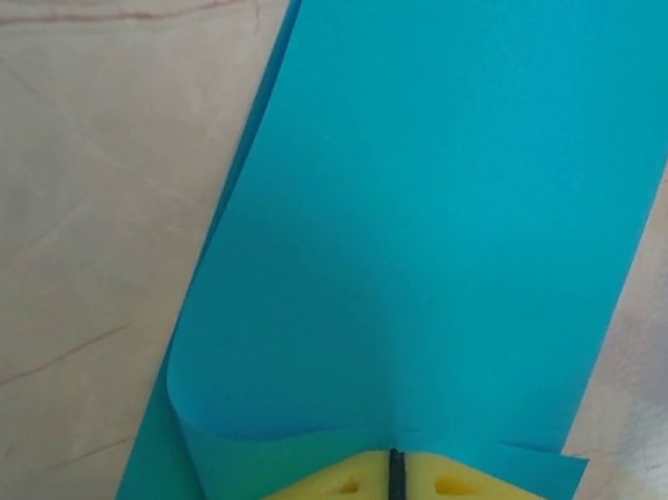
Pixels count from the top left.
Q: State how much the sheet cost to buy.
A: I can't tell its price from a photo.
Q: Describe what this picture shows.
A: A folded teal sheet, probably paper, lies on a pale surface with reddish streaks, with yellow gripper fingers at the bottom edge of the view.
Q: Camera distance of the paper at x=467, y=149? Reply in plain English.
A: Looks like 84 mm.
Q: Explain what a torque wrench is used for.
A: It tightens a nut or bolt to a specific torque.
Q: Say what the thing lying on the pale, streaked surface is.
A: A folded teal sheet
